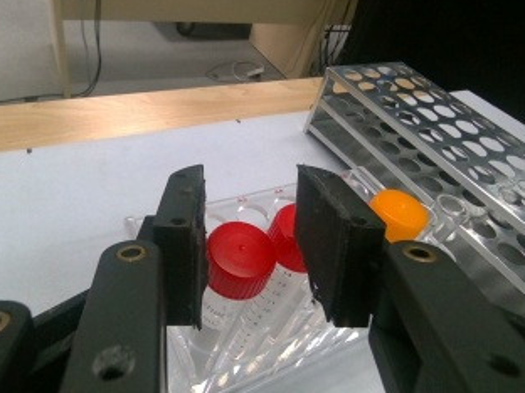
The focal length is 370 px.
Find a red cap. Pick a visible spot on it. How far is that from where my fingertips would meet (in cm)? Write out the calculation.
Where the fingertips would meet: pixel (246, 212), depth ≈ 11.2 cm
Red cap: pixel (241, 254), depth ≈ 9.1 cm
Forward = object depth − fingertip depth = 9.1 − 11.2 = -2.1 cm
Right of the fingertips ≈ -0.3 cm
Down from the fingertips ≈ 0.9 cm
Total distance = √(forward² + right² + down²) = √((-2.1)² + (-0.3)² + 0.9²) = 2.3 cm
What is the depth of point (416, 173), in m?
0.283
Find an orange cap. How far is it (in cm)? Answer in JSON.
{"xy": [396, 205], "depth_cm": 13.6}
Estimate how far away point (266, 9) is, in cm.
160.2
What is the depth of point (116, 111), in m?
0.393
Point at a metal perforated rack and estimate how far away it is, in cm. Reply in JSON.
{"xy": [396, 126], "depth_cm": 28.4}
